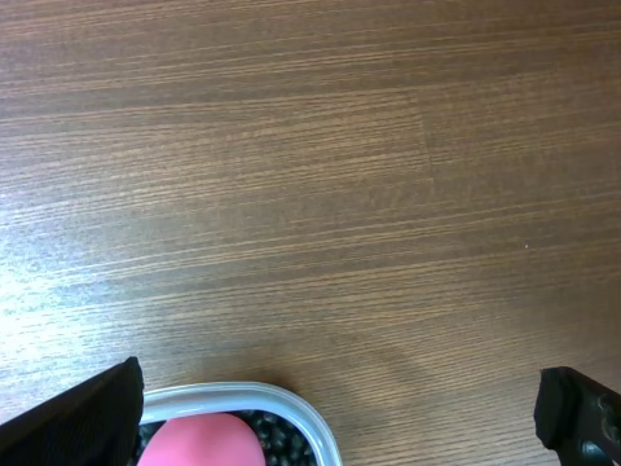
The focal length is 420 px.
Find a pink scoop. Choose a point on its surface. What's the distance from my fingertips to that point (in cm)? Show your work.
Where the fingertips would meet: at (345, 386), depth ≈ 9.5 cm
Pink scoop: at (205, 439), depth ≈ 20.2 cm
Ahead = object depth - fingertip depth = 20.2 - 9.5 = 10.7 cm
Right of the fingertips ≈ -6.8 cm
Down from the fingertips ≈ 6.6 cm
Distance = sqrt(ahead^2 + right^2 + down^2) = sqrt(10.7^2 + (-6.8)^2 + 6.6^2) = 14.3 cm
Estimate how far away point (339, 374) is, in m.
0.27
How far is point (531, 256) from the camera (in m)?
0.28
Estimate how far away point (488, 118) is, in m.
0.28
